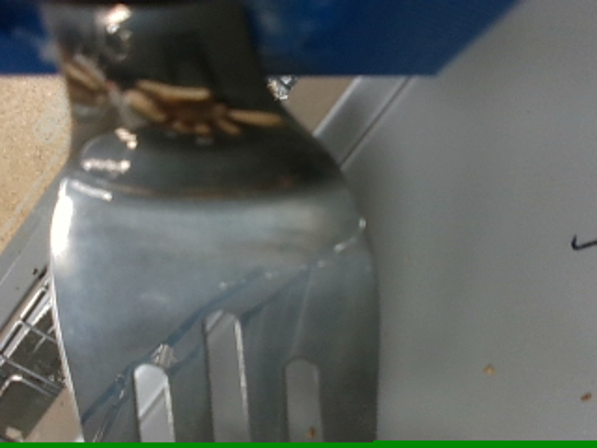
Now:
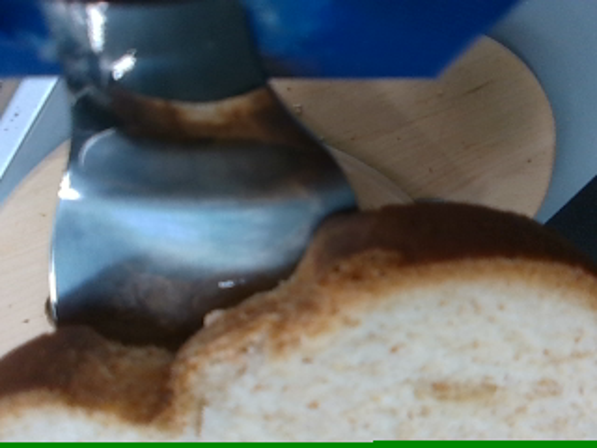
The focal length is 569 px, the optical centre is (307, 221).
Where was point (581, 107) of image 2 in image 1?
out of view
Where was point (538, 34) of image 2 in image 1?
out of view
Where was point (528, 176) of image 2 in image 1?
out of view
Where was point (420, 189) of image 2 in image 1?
out of view
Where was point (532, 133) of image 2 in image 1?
out of view
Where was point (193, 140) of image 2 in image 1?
moved
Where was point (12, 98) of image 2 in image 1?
out of view
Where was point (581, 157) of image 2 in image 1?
out of view
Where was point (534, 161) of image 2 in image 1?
out of view
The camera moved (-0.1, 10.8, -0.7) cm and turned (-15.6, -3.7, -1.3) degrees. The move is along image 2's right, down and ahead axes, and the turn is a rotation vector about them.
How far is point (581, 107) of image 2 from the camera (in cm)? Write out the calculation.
Match in image 1: out of view, so can't triangulate
Estimated depth ≈ 20.3 cm
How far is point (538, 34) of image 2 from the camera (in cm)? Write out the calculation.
Match in image 1: out of view, so can't triangulate
Estimated depth ≈ 18.8 cm
